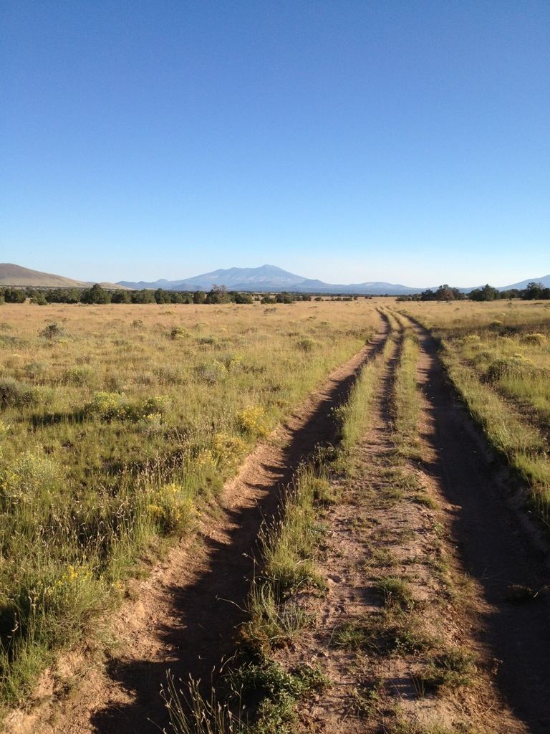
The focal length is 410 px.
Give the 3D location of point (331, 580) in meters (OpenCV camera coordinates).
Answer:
(0.62, 2.36, 4.47)

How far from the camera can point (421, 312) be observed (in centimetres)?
5562

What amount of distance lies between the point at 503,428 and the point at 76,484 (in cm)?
843

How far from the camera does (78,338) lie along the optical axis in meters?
23.1

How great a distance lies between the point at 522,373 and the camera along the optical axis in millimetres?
13820

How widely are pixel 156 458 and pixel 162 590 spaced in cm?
261

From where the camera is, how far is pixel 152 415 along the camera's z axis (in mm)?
8867

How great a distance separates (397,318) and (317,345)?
29670 millimetres

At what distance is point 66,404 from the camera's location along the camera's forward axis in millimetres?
10328

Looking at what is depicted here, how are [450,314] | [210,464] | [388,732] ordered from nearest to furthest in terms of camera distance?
[388,732], [210,464], [450,314]

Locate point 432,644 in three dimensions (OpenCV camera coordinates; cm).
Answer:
(140, 246, 359)

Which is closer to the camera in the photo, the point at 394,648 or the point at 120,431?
the point at 394,648

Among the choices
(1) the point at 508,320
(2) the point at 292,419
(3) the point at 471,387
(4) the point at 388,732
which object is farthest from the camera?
(1) the point at 508,320

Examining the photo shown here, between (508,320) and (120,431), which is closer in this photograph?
(120,431)

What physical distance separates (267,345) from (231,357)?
4.74 meters

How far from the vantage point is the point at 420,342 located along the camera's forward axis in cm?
2631

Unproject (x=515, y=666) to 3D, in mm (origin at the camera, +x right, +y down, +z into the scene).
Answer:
(2080, 2594, 3514)

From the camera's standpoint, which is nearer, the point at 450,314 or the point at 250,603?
the point at 250,603

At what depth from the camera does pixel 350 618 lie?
3908mm

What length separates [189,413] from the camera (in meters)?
9.64

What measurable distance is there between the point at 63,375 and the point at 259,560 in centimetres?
1094

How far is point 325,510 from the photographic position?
235 inches

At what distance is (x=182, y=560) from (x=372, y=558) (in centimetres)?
237
